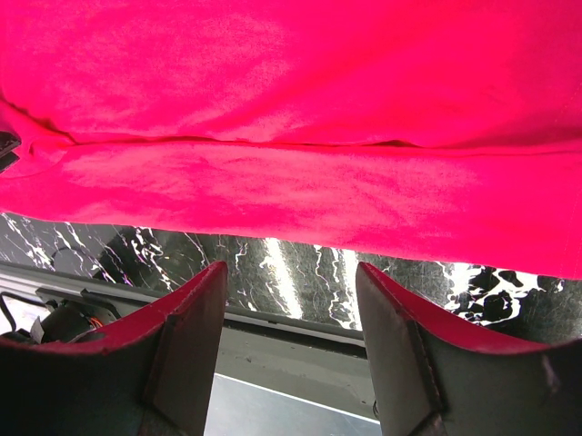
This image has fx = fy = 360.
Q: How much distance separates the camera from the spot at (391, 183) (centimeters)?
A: 22.3 cm.
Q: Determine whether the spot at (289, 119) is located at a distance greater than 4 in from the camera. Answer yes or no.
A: Yes.
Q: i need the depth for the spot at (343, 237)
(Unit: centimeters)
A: 26.0 cm.
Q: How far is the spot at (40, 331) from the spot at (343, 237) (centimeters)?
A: 51.7 cm.
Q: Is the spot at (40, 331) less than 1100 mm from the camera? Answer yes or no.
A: Yes.
